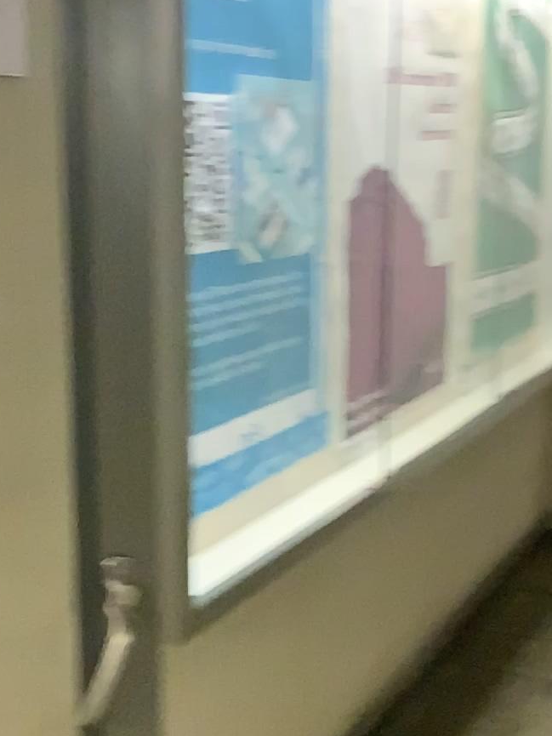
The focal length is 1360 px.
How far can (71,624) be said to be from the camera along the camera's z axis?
4.98 feet

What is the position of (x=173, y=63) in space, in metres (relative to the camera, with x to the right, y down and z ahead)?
(-0.11, -0.31, 1.41)

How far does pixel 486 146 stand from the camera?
3.87m

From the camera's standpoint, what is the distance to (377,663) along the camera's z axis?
3.47 m

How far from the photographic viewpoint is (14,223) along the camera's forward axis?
53.3 inches

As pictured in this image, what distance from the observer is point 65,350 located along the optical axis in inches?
54.6

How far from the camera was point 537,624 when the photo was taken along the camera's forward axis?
14.3 ft

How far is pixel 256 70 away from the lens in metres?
2.50

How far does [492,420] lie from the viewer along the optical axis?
14.0ft

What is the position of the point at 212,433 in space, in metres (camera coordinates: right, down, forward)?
(-0.11, 0.12, 2.39)

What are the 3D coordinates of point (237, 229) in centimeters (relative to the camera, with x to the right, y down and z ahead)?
(-7, -25, 245)

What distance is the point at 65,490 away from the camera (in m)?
1.57
